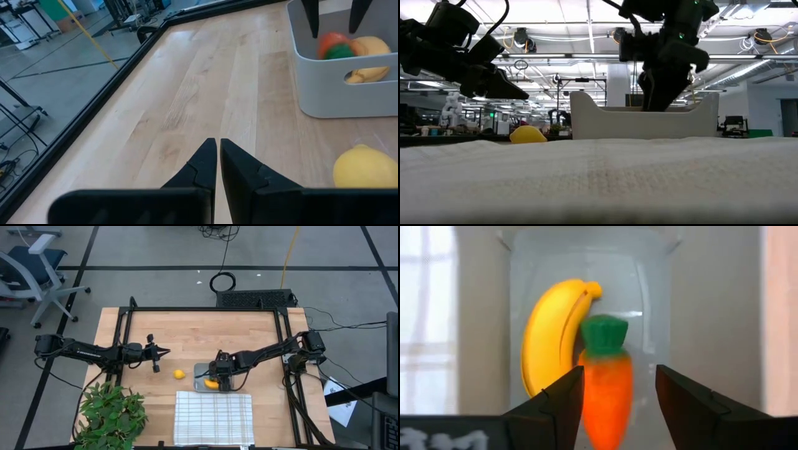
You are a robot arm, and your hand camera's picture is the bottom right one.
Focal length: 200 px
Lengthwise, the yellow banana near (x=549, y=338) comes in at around 8.1 centimetres.
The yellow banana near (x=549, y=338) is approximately 3.1 centimetres in width.
